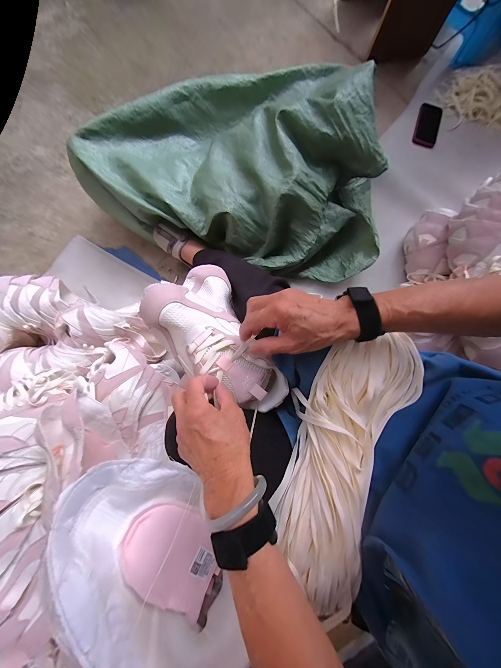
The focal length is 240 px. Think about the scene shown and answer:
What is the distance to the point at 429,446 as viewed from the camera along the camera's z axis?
244mm

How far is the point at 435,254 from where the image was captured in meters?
0.68

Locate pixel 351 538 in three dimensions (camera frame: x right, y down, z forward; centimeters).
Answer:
(11.6, 23.4, 27.2)

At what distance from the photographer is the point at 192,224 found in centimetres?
62.0

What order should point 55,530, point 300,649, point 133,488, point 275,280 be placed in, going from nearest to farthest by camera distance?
point 300,649, point 55,530, point 133,488, point 275,280

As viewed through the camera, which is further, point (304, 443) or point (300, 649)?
point (304, 443)

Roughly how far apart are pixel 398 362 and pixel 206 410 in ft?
0.81

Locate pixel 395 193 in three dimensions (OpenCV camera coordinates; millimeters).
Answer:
(507, -488, 826)

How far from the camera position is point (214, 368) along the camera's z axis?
317 mm

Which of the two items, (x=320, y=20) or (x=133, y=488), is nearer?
(x=133, y=488)

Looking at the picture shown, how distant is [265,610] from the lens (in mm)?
182

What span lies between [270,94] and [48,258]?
0.85 meters

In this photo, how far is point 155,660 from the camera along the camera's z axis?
21.8 centimetres

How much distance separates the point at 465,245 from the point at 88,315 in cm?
90.1

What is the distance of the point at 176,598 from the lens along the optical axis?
251 millimetres

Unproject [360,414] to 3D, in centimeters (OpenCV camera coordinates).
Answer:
(14.1, 10.3, 30.4)

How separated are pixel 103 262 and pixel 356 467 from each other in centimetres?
84.6

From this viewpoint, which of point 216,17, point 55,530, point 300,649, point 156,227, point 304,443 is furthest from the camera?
point 216,17

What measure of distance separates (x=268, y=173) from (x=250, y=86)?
1.038 ft

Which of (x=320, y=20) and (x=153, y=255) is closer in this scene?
(x=153, y=255)

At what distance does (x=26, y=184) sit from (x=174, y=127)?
583 mm

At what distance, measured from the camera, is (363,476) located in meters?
0.29

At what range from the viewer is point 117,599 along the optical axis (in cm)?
21.5
